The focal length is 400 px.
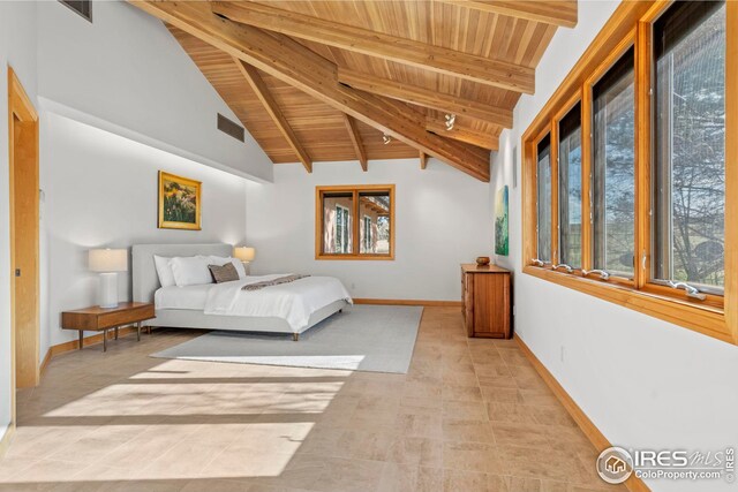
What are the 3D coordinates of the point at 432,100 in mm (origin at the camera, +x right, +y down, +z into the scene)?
(739, -1679, 4660)

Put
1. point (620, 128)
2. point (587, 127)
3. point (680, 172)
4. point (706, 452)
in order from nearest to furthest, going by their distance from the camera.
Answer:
point (706, 452)
point (680, 172)
point (620, 128)
point (587, 127)

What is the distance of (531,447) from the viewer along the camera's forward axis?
2.27m

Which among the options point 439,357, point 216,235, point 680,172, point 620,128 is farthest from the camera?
point 216,235

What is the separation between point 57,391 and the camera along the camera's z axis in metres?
3.17

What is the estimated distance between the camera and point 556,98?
10.3 ft

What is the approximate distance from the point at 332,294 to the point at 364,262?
2.19m

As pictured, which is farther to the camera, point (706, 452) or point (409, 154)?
point (409, 154)

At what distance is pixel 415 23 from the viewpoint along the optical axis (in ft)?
11.0

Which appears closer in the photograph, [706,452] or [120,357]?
[706,452]

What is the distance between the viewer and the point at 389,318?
627 cm

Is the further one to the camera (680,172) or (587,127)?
(587,127)

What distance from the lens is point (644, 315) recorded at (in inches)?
70.7

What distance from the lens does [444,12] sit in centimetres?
309

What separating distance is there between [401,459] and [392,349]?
225 cm

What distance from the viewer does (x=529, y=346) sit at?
4.04 meters

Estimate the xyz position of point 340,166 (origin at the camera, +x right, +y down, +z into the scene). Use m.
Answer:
(-0.57, -1.61, 8.15)

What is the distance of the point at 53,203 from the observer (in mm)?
4203

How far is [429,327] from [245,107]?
4.78 m

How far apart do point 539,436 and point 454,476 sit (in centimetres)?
71

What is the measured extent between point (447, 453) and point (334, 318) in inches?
164

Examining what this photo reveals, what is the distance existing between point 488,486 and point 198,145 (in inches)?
224

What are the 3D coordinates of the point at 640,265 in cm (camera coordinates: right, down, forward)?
(132, 10, 196)
